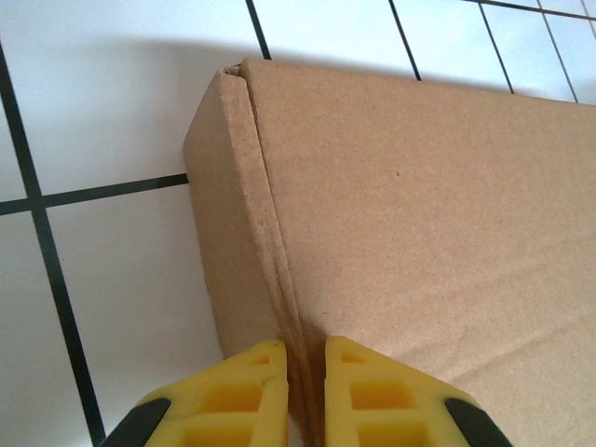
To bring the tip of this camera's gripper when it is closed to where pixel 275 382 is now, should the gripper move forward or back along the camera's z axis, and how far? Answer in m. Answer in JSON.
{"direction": "back", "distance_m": 0.024}

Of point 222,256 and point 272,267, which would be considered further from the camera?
point 222,256

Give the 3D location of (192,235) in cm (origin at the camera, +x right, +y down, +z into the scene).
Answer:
(-3.7, 0.3, 13.3)

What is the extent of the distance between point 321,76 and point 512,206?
102 mm

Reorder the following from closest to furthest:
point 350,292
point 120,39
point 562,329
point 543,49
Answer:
point 350,292 → point 120,39 → point 562,329 → point 543,49

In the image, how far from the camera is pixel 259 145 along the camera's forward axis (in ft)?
0.33

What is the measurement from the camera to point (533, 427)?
0.449 ft

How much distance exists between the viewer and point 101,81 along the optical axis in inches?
5.05

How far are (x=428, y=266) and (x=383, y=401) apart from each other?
6.4 centimetres

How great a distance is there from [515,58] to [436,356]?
10.34 inches

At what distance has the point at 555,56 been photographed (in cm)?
31.2

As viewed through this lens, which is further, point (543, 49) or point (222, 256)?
point (543, 49)

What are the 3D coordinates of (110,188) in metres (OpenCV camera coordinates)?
(-0.062, -0.012, 0.123)

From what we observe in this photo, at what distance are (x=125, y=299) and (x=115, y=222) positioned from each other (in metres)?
0.03

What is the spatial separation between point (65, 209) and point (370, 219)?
0.315 feet

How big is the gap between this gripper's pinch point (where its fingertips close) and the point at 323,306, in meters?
0.01

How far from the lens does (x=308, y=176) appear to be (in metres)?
0.11

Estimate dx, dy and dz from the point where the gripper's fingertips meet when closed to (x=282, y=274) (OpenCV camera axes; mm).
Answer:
(-5, -22, 1)

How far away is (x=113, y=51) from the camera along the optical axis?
5.21 inches

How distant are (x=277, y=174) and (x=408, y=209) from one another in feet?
0.17

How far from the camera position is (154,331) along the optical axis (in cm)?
12.0

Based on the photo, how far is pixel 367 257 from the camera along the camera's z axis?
0.369 ft

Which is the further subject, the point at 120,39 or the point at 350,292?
the point at 120,39

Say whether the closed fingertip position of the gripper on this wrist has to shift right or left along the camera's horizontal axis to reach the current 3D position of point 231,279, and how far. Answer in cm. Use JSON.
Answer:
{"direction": "left", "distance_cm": 2.1}

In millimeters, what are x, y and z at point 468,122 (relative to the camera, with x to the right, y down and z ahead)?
(74, -44, 158)

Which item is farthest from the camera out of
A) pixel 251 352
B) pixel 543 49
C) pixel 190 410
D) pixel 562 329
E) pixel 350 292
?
pixel 543 49

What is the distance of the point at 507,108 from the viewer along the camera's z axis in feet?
0.58
